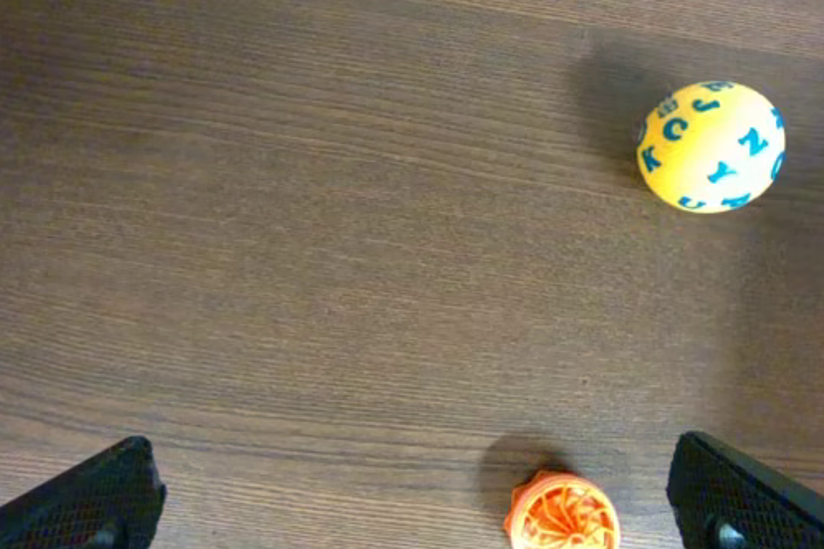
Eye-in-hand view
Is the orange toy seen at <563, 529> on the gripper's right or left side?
Right
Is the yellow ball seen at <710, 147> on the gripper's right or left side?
Right
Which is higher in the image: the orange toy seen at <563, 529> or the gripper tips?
The gripper tips
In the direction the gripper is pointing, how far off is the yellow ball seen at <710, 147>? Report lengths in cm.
18 centimetres
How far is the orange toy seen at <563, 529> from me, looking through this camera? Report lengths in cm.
25 centimetres
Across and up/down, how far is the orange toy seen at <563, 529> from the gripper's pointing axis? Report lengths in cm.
7 centimetres to the right, 14 centimetres down
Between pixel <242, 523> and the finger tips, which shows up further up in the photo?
The finger tips
